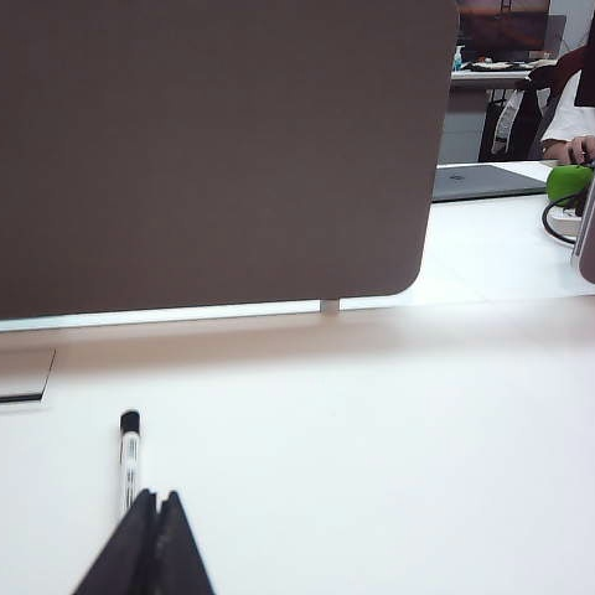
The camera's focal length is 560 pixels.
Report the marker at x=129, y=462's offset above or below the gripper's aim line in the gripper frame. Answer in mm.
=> Down 261mm
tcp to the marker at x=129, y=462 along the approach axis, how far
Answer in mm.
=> ~245mm
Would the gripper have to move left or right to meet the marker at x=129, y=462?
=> Left
